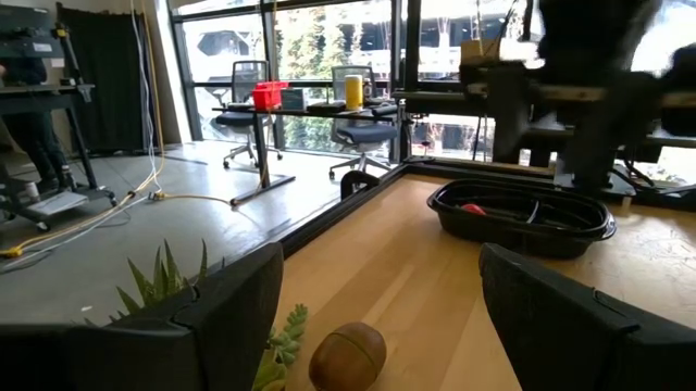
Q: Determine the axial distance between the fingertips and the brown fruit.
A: about 10.2 cm
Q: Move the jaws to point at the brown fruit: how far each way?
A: 1.4 cm to the left; 14.5 cm down
